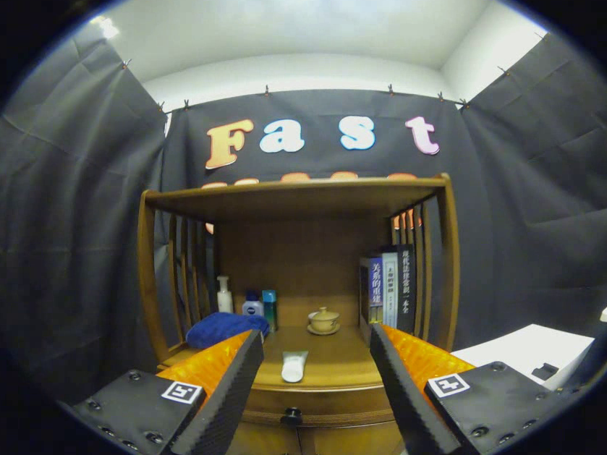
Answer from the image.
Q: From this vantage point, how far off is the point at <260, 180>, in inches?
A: The point at <260, 180> sits about 45in away.
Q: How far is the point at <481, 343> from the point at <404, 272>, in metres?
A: ~1.11m
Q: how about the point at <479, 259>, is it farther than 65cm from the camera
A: yes
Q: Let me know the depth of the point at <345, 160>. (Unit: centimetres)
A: Estimated at 114cm.
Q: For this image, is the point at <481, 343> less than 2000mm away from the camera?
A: yes
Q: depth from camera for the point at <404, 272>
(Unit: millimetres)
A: 494mm, roughly.
